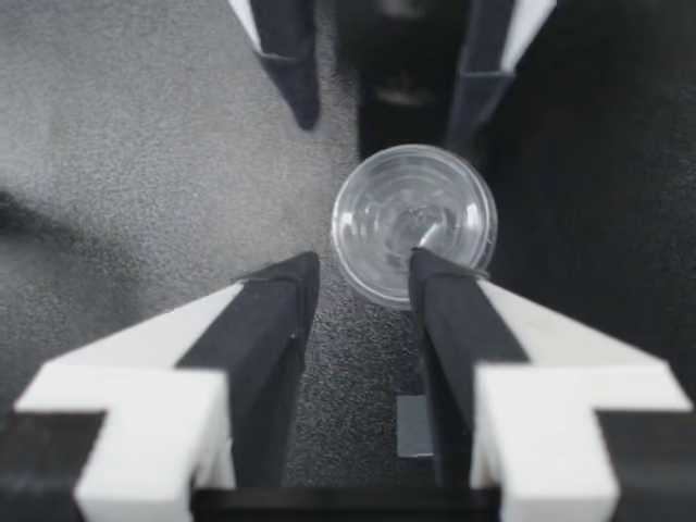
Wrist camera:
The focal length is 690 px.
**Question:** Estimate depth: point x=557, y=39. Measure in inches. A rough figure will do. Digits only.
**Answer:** 9

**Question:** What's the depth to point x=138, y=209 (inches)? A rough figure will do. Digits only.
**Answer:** 10

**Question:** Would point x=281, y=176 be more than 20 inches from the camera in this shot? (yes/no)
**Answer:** no

